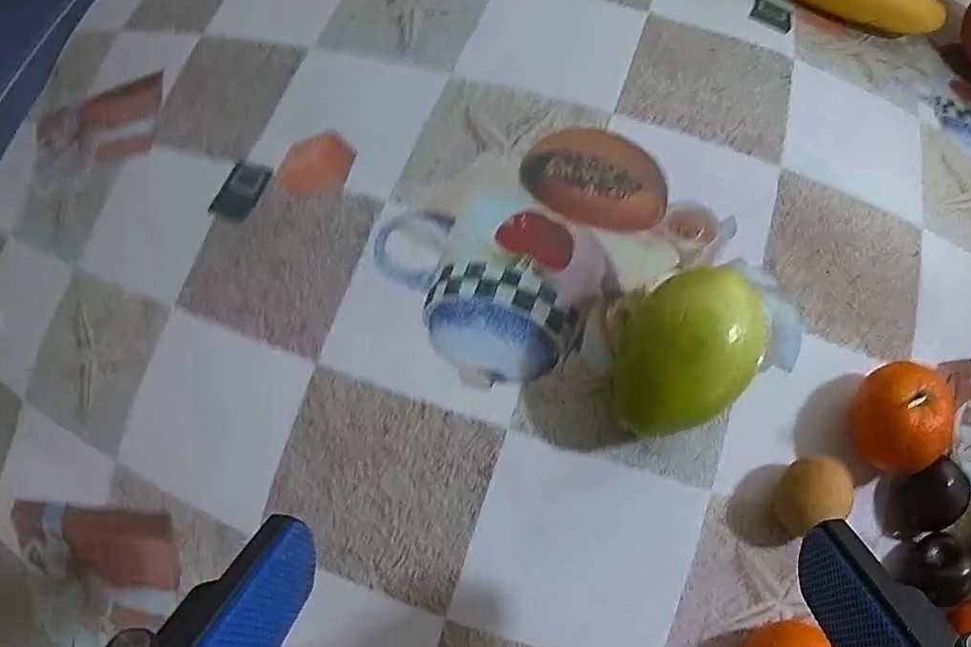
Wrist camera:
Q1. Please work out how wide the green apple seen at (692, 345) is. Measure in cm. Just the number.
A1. 4.3

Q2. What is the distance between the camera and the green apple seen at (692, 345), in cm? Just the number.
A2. 15.4

